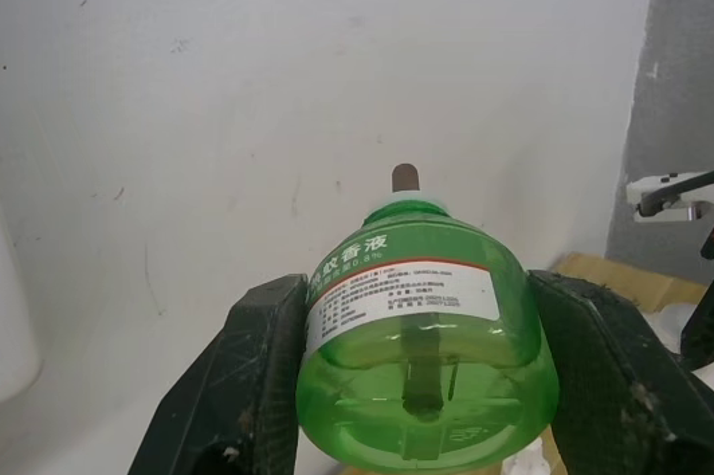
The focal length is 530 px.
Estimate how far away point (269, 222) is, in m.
0.27
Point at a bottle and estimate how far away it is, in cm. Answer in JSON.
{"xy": [430, 377], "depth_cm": 7.8}
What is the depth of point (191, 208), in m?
0.23
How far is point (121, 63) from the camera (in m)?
0.19
